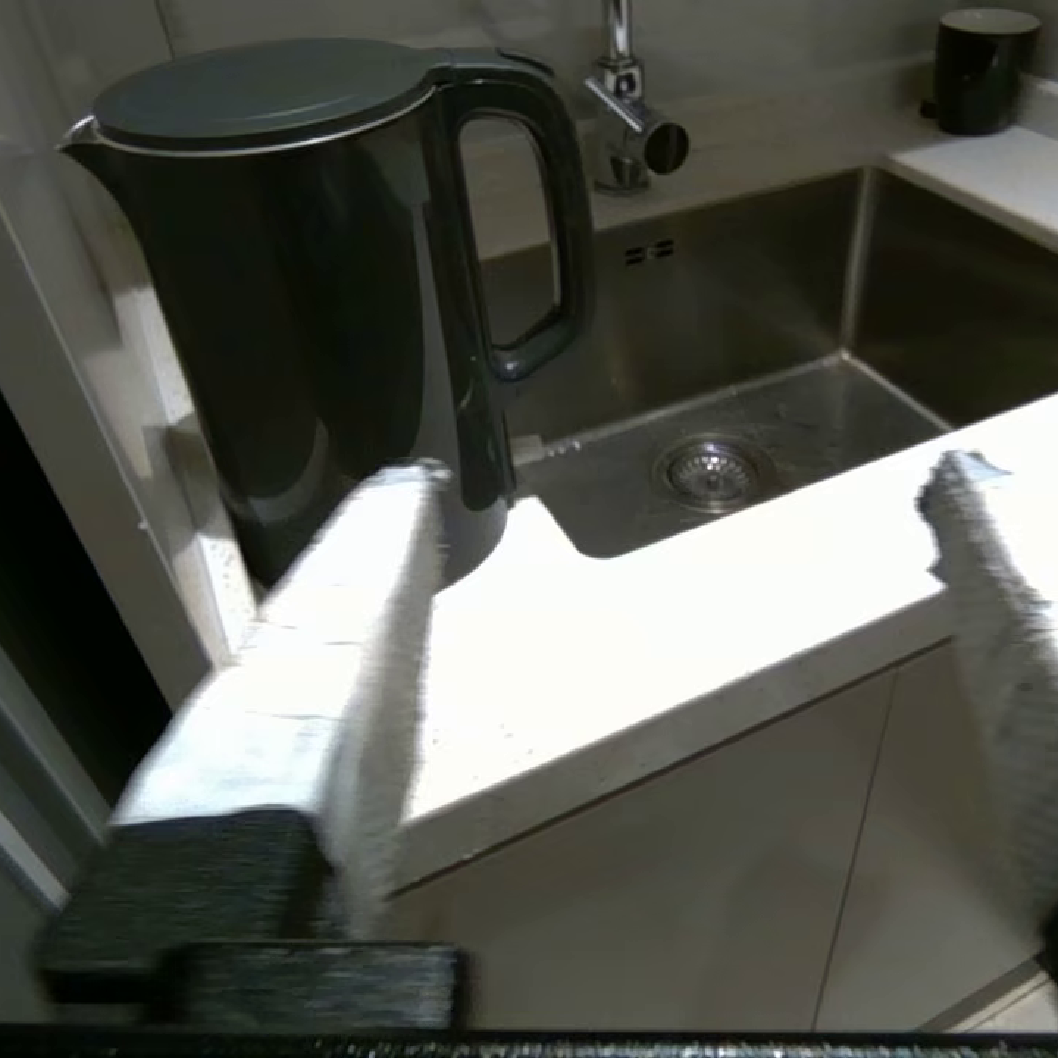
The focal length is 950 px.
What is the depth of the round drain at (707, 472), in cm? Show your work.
Physical size ≈ 9.8 cm
Edges: (658, 466), (759, 480)
Apparent size = √((759 - 658)² + (480 - 466)²) = 102 px
Distance from the camera = focal length × physical size / apparent size = 950 × 9.8 / 102 = 91.3 cm
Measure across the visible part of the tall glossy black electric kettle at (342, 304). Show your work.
Physical size ≈ 18.9 cm
Edges: (186, 375), (587, 195)
Apparent size = √((587 - 186)² + (375 - 195)²) = 440 px
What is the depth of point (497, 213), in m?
0.824
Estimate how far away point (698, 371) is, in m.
0.955
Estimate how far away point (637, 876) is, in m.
0.508
